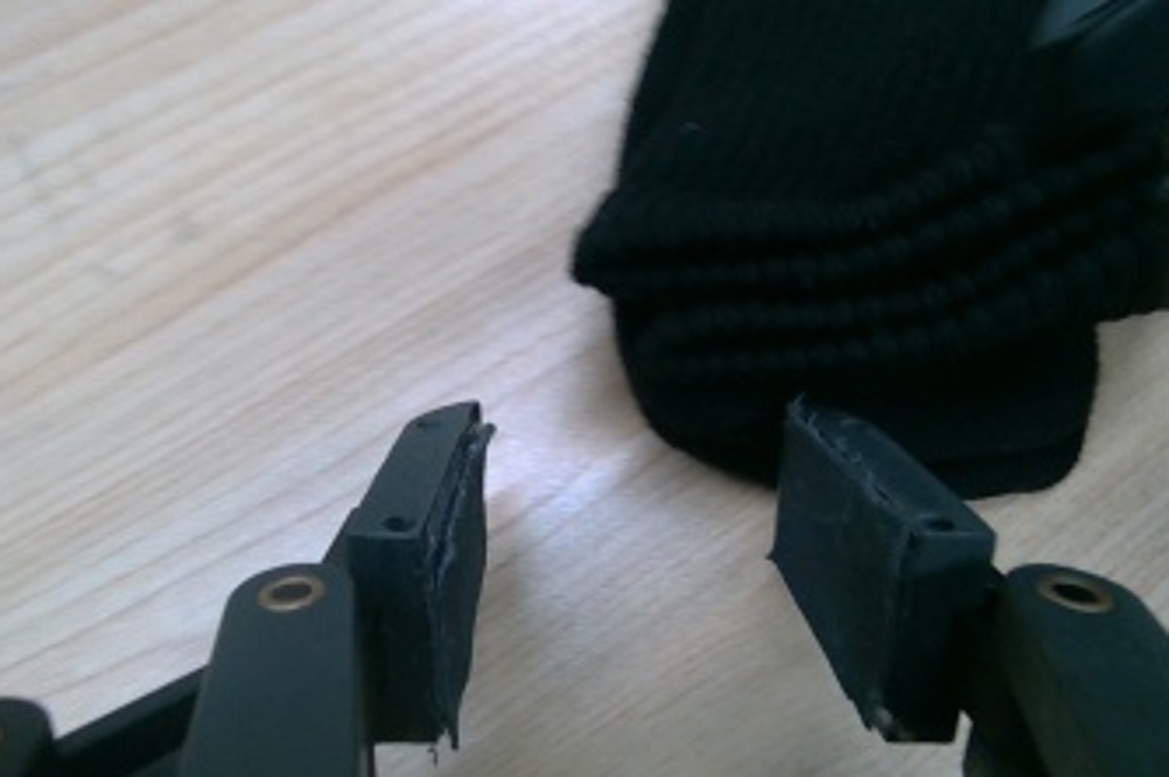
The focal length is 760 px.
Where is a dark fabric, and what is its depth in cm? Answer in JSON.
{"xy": [866, 250], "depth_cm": 8.6}
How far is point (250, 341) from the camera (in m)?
0.134
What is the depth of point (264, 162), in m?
0.148
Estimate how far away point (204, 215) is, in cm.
14.4
